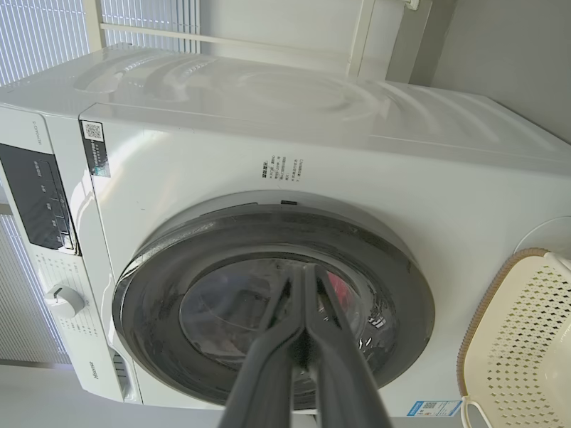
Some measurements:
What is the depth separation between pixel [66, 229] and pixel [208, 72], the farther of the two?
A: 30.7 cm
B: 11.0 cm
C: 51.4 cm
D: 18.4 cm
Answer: B
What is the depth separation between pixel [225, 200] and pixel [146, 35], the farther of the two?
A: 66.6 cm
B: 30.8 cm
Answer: A
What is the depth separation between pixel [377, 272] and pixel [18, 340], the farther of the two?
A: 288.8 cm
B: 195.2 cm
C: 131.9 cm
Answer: C
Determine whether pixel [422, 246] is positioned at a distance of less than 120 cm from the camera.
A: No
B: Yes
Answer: B
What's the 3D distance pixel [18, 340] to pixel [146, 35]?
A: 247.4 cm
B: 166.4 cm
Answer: B
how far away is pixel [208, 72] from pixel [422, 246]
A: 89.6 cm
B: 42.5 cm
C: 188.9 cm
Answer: B
